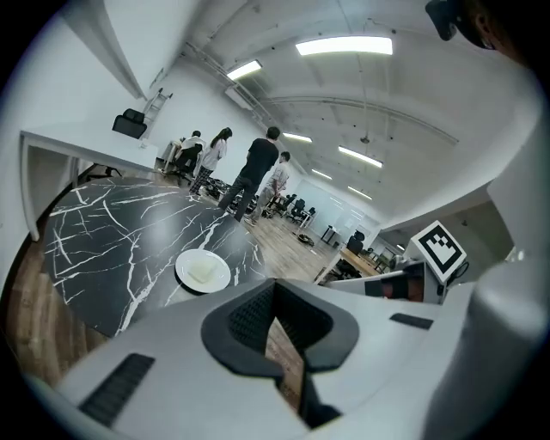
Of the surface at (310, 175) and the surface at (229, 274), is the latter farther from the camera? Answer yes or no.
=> no
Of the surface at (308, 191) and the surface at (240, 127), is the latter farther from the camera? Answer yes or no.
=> no
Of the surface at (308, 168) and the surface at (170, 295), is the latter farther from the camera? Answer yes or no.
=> no
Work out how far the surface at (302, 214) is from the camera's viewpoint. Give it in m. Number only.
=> 6.05
